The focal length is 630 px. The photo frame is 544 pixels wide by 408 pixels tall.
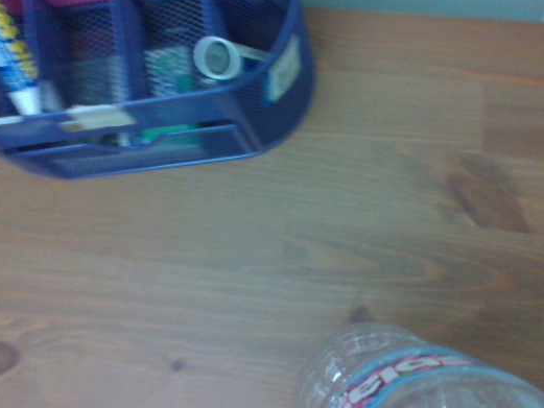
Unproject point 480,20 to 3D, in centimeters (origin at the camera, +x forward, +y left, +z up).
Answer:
(38.8, -13.0, 11.4)

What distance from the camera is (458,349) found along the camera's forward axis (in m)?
0.361

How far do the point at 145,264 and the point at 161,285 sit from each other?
0.016 m

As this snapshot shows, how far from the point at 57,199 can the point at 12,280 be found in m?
0.055

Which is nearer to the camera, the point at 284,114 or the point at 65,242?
the point at 284,114

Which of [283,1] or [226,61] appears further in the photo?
[283,1]

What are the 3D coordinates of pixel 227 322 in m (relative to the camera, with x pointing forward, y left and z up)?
(0.379, 0.026, -0.070)

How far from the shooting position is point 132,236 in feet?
1.287

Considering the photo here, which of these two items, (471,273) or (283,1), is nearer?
(283,1)

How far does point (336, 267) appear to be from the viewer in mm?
375

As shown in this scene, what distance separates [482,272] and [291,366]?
0.405ft

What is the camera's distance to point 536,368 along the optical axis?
0.355m

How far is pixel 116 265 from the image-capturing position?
1.283ft

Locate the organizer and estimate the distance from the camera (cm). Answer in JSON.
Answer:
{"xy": [128, 66], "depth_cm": 30.5}

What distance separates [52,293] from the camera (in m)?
0.393

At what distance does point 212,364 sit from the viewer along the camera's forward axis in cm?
37.7

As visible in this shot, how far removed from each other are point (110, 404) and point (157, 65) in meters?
0.200

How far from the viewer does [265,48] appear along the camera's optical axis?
36.8 cm
